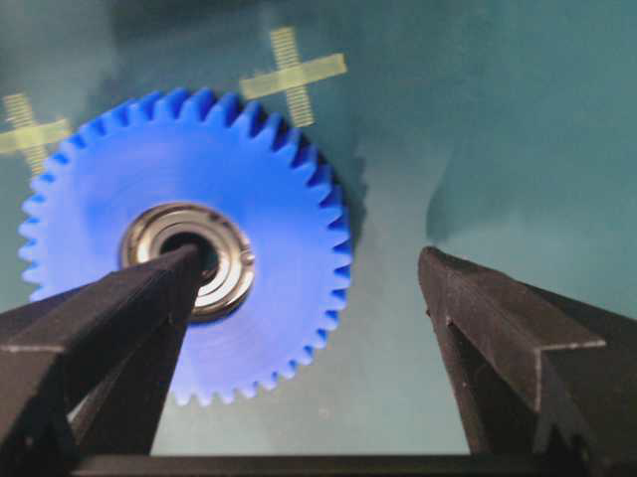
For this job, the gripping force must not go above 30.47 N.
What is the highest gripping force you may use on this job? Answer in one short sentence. The highest gripping force I may use is 30.47 N.
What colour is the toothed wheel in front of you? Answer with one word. Blue
What's the distance to the spot at [97, 49] from the camera position? 0.162m
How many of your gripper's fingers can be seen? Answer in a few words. Two fingers
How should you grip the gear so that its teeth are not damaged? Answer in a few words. Gently, with light, even pressure
How far off is the gear at [269, 190] from whoever took this picture? 0.155m
